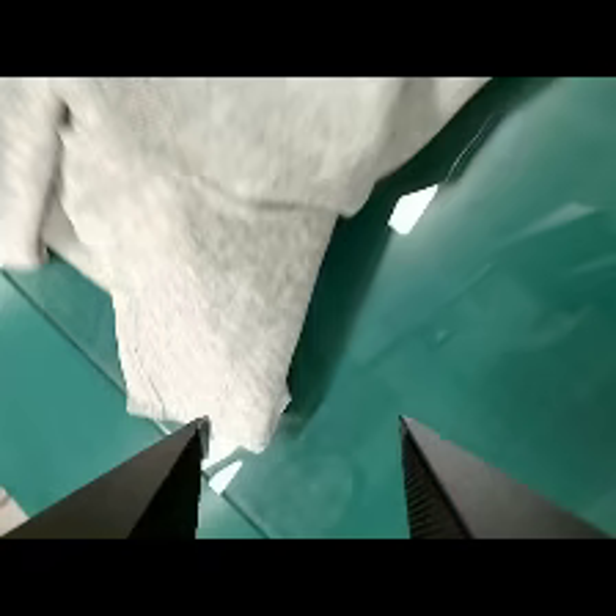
Depth to the surface at (306, 353), please. A rough figure will do. -> 29 cm.
Determine whether the surface at (23, 309) or the surface at (312, 248) is closer to the camera. -> The surface at (312, 248).
distance camera the surface at (413, 182)
A rough figure will do. -> 23 cm.
how far away is the surface at (504, 268) from the camera in this shot
A rough figure will do. -> 22 cm.
Report the depth value at the surface at (515, 339). A rough figure will do. -> 23 cm.
Camera-to-surface at (614, 383) range? A rough figure will do. -> 21 cm.
